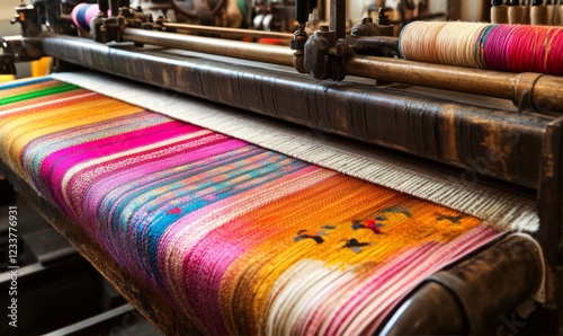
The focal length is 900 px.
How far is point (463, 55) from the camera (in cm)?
198.5
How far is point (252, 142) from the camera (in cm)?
240.2
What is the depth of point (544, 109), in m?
1.818
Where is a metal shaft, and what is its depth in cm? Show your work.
Position in the image: (213, 46)
Edges: (125, 33), (292, 55)
Span in the image = √((292 - 125)² + (55 - 33)²) = 168 px
Physical span ≈ 50.0 cm
Distance = focal length × physical span / span in the image = 900 × 50.0 / 168 = 267.9 cm
